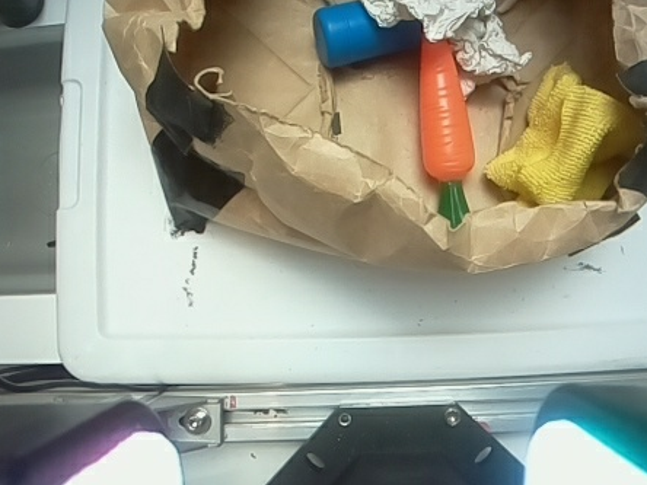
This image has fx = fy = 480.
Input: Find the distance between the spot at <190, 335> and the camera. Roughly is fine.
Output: The camera is 294mm from the spot at <190, 335>.
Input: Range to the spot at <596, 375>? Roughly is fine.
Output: Looks like 280mm.
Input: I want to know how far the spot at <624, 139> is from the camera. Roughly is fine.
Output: Around 218mm.
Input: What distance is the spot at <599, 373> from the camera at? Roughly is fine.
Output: 281mm or so.
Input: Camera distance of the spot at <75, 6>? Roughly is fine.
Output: Maybe 322mm.
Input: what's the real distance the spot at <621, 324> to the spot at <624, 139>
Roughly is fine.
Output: The distance is about 124mm.
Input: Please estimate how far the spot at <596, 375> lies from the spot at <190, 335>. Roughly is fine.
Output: I get 250mm.
